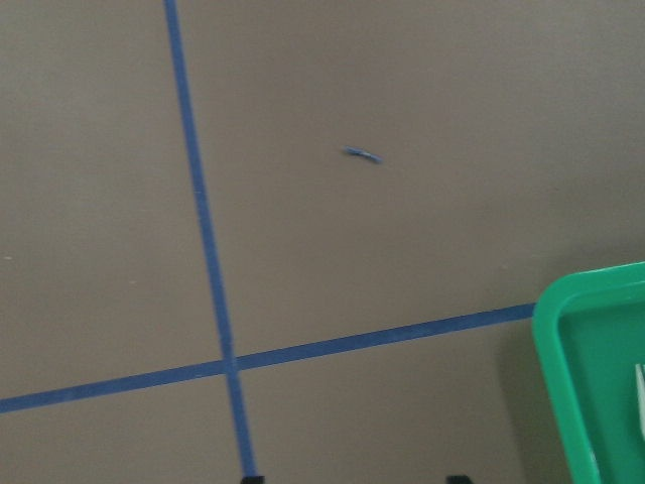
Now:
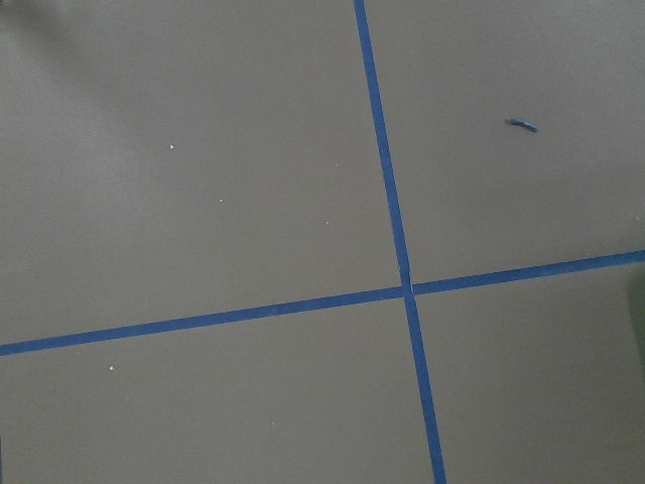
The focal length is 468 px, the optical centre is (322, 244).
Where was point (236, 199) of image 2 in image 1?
[27, 256]
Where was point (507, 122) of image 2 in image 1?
[344, 152]
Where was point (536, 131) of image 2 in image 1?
[378, 163]
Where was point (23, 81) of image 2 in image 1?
out of view
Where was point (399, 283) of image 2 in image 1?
[219, 357]
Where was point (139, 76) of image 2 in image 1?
out of view
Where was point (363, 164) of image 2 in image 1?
[178, 209]
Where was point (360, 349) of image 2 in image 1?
[170, 442]
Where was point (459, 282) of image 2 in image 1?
[290, 353]
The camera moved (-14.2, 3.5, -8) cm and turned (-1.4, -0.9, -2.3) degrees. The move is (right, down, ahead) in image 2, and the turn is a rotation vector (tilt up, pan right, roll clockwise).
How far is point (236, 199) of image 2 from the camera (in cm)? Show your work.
Same point in image 1: (27, 256)
Lens distortion: small
Corrected for the turn = (27, 256) rotated by (1.4, 0.9, 2.3) degrees = (37, 233)
Disparity in x = 37 − 236 = -199 px
Pixels from centre = 37 − 322 = -285 px
Depth = (focal length × move right − pixels from centre × move ahead) ÷ disparity = (468 × (-14.2) − (-285) × (-8)) ÷ (-199) = (-6645.6 − 2280) ÷ (-199) = -8925.6 ÷ (-199) = 44.9 cm
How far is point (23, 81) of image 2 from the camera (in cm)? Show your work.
Same point in image 1: out of view, so can't triangulate
Depth ≈ 49.0 cm
